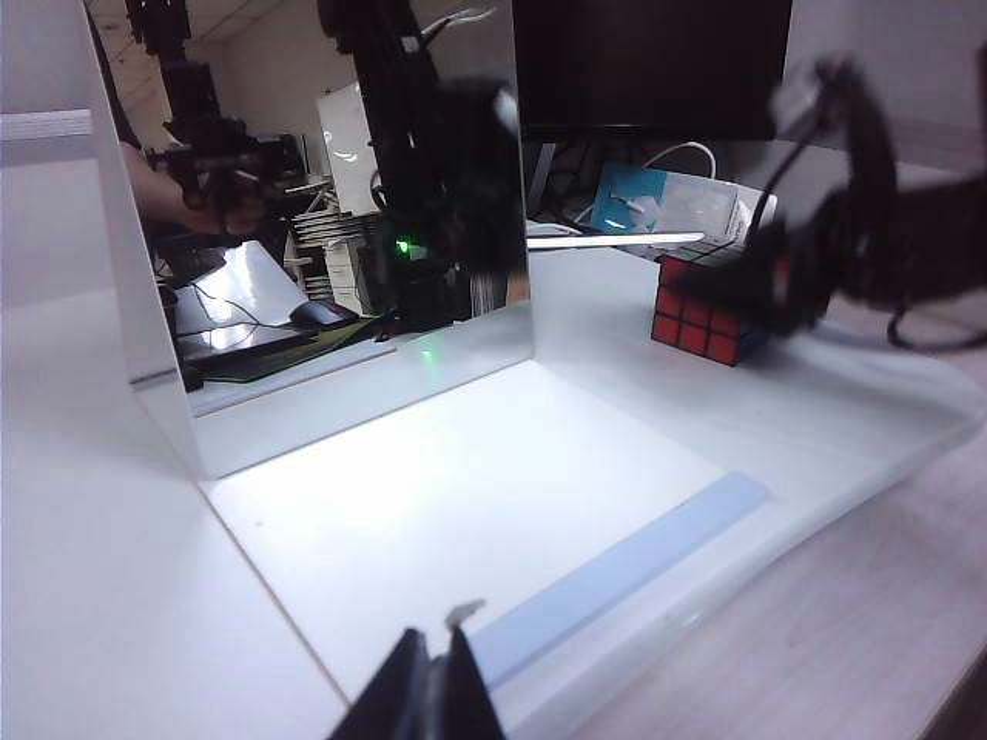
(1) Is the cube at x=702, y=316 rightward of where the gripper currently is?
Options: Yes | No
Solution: Yes
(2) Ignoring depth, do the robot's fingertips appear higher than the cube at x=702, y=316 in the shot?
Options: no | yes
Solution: no
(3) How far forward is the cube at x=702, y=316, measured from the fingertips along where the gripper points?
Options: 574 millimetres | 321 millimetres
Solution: 321 millimetres
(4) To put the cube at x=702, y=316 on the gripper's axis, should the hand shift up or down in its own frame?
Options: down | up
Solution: down
